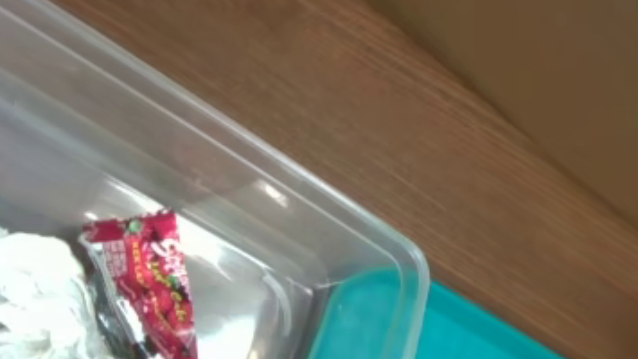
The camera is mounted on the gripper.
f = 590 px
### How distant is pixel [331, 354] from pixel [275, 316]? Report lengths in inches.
They're about 1.6 inches apart.

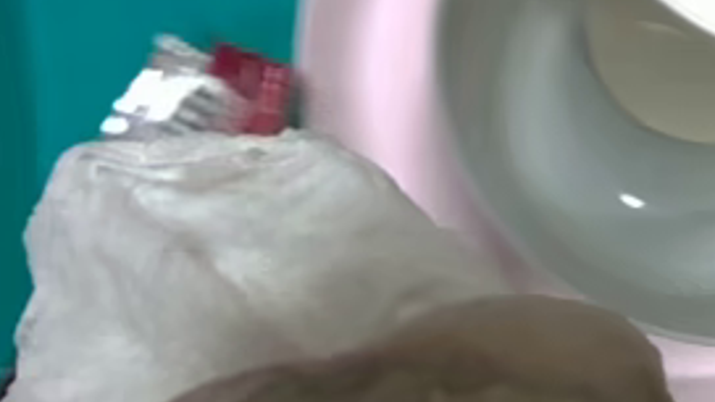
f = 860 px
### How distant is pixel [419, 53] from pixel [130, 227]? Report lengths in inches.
They're about 4.5 inches apart.

